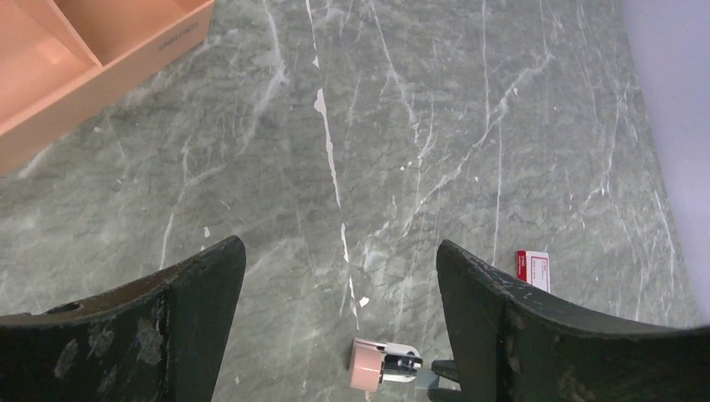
[request] Which of pixel 182,148 and pixel 658,23 is at the greater distance from the camera?
[reply] Pixel 658,23
[request] If I drew a straight line from pixel 437,245 to pixel 187,54, how long would it be?
[reply] 10.0 inches
[request] how far is it pixel 192,55 to pixel 361,18
[reply] 6.3 inches
[request] I'm trying to tell which is farther from the camera, pixel 437,245 or pixel 192,55.
[reply] Pixel 437,245
[request] Which of pixel 361,18 and pixel 187,54 is the camera farther from?
[reply] Pixel 361,18
[request] What's the range from the camera to pixel 659,132?
[reply] 24.7 inches
[request] If I drew a straight line from pixel 658,23 to pixel 182,148, how long would it be?
[reply] 31.2 inches
